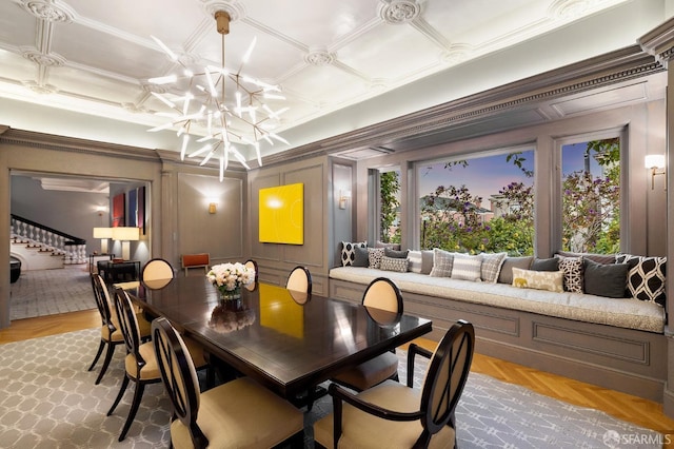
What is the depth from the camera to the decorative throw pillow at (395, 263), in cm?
467.6
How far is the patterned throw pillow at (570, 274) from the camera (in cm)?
316.2
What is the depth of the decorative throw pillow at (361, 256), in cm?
507.8
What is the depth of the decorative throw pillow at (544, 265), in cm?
341.0
